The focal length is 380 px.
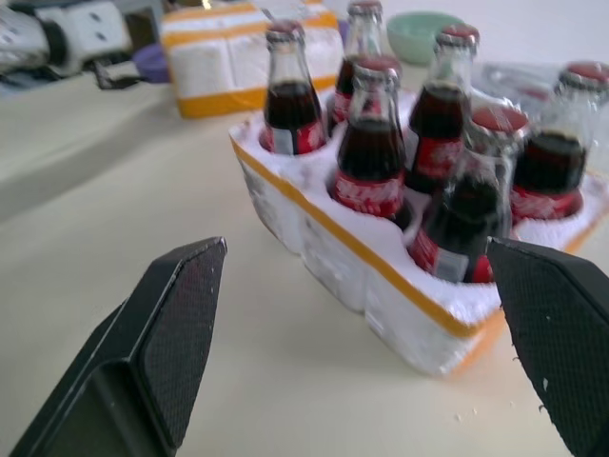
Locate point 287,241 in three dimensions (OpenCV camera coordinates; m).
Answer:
(-0.014, 0.012, 0.342)

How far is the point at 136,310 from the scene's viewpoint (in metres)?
0.064

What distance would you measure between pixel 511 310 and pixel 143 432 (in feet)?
0.273

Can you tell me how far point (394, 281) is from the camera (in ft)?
0.730

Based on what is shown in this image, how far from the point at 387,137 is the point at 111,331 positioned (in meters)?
0.212

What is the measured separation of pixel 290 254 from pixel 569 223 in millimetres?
217

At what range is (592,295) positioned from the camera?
0.217ft

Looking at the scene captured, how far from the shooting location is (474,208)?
19.4 centimetres

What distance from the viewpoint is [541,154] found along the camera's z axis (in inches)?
9.05

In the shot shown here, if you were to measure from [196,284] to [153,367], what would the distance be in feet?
0.073

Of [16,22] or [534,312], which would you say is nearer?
[534,312]

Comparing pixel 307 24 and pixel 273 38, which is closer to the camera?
pixel 273 38

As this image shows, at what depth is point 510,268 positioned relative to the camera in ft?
0.299

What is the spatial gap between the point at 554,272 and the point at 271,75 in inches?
10.21

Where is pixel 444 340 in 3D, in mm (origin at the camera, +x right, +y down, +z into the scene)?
(83, 65, 218)

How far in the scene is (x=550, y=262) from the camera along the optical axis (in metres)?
0.077

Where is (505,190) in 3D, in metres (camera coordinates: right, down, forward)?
(0.103, -0.019, 0.190)

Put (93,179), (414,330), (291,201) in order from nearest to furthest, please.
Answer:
(414,330), (291,201), (93,179)

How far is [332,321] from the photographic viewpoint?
0.994 ft

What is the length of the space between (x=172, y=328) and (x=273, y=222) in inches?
10.98

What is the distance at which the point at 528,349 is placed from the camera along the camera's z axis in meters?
0.082

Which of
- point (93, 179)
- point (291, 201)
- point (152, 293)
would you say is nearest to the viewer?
point (152, 293)

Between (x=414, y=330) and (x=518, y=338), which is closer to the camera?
(x=518, y=338)
